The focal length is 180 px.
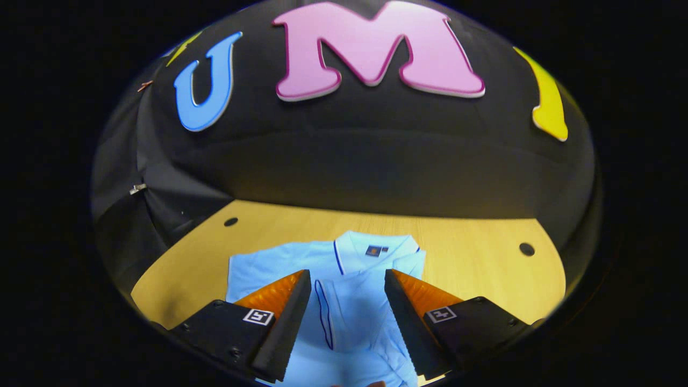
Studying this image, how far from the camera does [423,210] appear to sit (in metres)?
0.376

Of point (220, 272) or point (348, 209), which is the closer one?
point (220, 272)

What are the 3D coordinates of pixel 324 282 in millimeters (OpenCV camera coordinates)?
(-34, 160, 255)

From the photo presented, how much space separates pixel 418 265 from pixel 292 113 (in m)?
0.374

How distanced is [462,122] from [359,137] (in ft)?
0.598

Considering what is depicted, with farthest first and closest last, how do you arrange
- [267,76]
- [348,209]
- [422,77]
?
[348,209]
[267,76]
[422,77]

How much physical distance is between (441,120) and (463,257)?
285 millimetres

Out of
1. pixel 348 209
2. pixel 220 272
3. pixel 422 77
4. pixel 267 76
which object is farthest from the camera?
pixel 348 209

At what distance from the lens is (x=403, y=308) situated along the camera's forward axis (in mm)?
84

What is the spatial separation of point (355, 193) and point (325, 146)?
139 mm

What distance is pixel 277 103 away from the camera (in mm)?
246

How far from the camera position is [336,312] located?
201 millimetres

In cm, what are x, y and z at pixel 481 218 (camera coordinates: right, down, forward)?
(36.2, 6.0, 34.4)

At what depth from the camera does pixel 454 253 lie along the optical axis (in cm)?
27.3

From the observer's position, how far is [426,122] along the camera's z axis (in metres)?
0.225

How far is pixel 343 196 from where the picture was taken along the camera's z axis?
398 mm

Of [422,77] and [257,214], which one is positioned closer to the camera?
[422,77]

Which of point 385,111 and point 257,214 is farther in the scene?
point 257,214

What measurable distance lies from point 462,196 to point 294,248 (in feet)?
1.255

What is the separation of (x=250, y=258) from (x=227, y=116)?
35.2cm

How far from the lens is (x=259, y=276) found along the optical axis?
256 millimetres

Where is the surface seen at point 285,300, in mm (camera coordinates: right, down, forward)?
(-39, 76, 89)

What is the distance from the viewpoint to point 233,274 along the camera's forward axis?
25.0 cm
